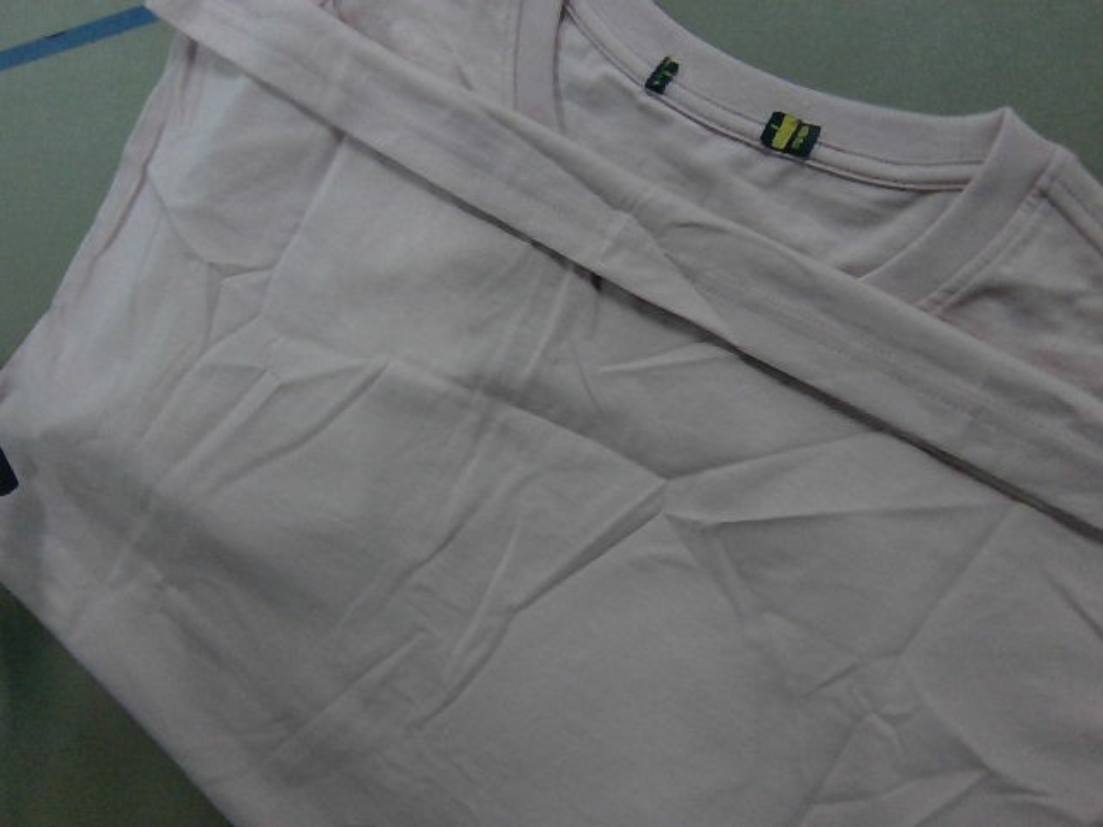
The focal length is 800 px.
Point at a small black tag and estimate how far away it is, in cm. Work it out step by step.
Pixel: (786, 133)
Edge pixels: (765, 125), (813, 144)
Span in pixels = √((813 − 765)² + (144 − 125)²) = 52 px
Real span ≈ 1.7 cm
Depth = focal length × real span ÷ span in pixels = 800 × 1.7 ÷ 52 = 26.2 cm
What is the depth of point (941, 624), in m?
0.242
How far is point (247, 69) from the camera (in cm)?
33.5
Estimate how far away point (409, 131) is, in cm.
30.8
